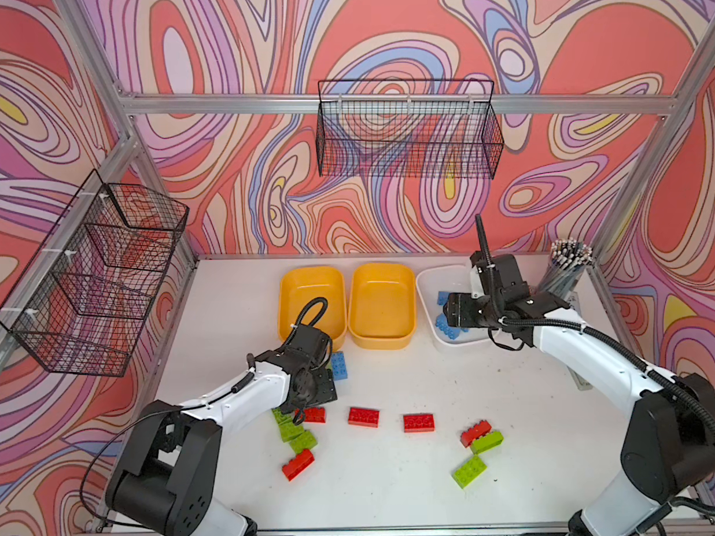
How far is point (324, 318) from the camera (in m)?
0.843
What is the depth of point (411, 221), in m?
1.216
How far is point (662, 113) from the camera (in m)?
0.944
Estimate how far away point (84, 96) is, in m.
0.838
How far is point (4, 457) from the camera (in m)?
0.640
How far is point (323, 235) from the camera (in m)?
1.239
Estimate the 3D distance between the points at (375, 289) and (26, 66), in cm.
81.9
